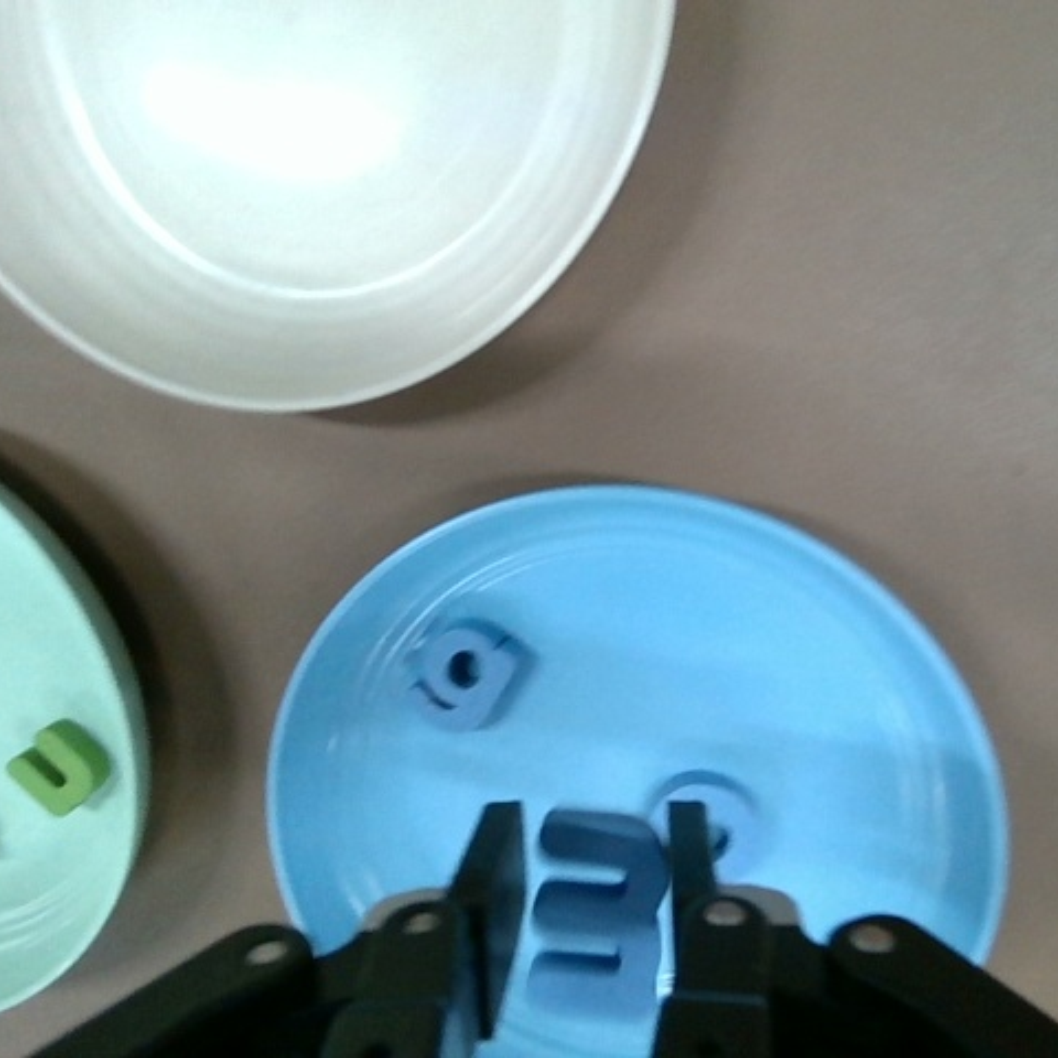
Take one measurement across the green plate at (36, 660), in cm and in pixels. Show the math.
Real span: about 13.6 cm
Edge pixels: (45, 525), (45, 986)
Apparent span = 986 - 525 = 461 px
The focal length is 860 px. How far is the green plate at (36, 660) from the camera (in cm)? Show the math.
Depth = focal length * real span / apparent span = 860 * 13.6 / 461 = 25.4 cm
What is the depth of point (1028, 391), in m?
0.216
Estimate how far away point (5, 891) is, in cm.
27.4
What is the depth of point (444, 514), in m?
0.239
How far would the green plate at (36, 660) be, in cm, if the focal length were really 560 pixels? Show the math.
Depth = focal length * real span / apparent span = 560 * 13.6 / 461 = 16.5 cm
